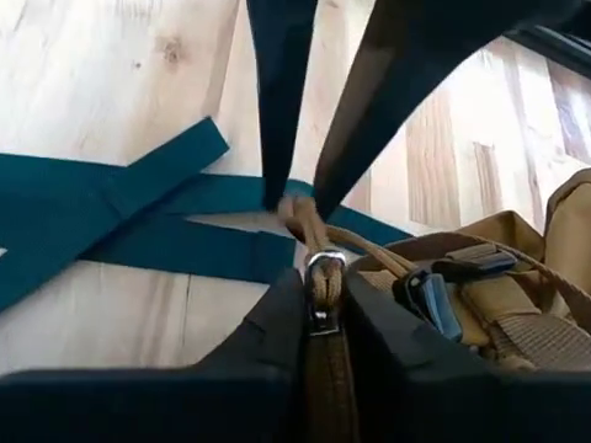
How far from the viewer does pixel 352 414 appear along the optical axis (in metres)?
0.083

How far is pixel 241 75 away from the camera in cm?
24.0

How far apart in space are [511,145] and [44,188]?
0.326 metres

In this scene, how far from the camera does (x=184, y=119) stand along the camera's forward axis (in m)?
0.214

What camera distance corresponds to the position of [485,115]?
32.3 cm

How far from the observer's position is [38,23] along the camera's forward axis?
7.80 inches

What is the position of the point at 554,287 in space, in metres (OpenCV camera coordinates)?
(0.095, 0.024, 0.147)

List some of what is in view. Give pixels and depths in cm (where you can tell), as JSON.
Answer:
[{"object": "small metal ring", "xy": [323, 263]}, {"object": "light wooden slatted tabletop", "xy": [53, 99], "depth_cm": 19.0}]

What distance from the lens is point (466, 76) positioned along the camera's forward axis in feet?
1.075

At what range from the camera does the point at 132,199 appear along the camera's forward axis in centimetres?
18.7

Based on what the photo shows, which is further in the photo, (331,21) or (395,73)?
(331,21)

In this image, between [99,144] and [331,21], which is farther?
[331,21]

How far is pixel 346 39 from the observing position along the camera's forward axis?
0.942ft

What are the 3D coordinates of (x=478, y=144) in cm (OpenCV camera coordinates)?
(14.0, -5.9, 30.8)

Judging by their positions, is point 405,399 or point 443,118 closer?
point 405,399

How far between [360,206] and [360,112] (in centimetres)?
13.3

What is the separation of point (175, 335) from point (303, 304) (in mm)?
109

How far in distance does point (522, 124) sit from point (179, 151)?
0.949 feet
